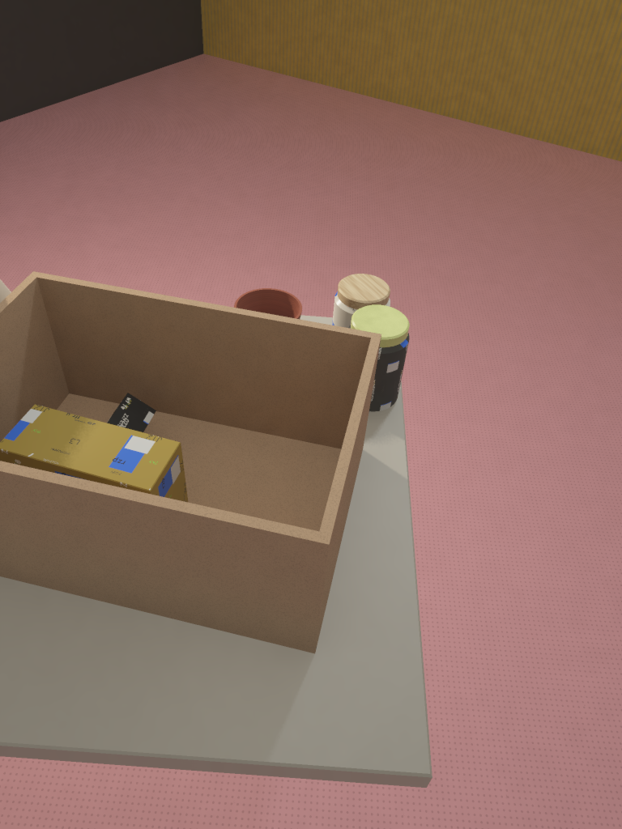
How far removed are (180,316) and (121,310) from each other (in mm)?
68

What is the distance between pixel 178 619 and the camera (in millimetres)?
590

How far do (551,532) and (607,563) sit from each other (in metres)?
0.147

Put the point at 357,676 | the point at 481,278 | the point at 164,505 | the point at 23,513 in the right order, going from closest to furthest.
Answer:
the point at 164,505
the point at 23,513
the point at 357,676
the point at 481,278

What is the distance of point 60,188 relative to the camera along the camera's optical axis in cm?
289.7

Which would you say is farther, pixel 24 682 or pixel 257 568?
pixel 24 682

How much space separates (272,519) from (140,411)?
0.631ft

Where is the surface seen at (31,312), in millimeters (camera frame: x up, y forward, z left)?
(109, 685, 299)

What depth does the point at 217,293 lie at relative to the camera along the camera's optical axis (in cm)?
236.0

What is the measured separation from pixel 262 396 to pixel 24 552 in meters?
0.291

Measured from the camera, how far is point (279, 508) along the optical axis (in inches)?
27.04

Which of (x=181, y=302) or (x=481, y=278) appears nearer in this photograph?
(x=181, y=302)

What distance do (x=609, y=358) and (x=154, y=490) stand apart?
6.643 ft

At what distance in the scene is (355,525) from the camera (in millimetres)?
680

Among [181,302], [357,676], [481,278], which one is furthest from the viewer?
[481,278]

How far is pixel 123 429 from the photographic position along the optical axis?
0.619m

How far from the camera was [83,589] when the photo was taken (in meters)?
0.593

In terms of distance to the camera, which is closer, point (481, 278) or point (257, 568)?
point (257, 568)

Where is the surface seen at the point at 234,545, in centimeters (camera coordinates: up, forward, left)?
(-9.9, 48.5, 5.8)

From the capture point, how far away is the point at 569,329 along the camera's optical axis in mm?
2320

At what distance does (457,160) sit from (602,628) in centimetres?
264.3

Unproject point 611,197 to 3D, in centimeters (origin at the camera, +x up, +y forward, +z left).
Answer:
(106.5, 314.5, -147.5)

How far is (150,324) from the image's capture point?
0.690 metres
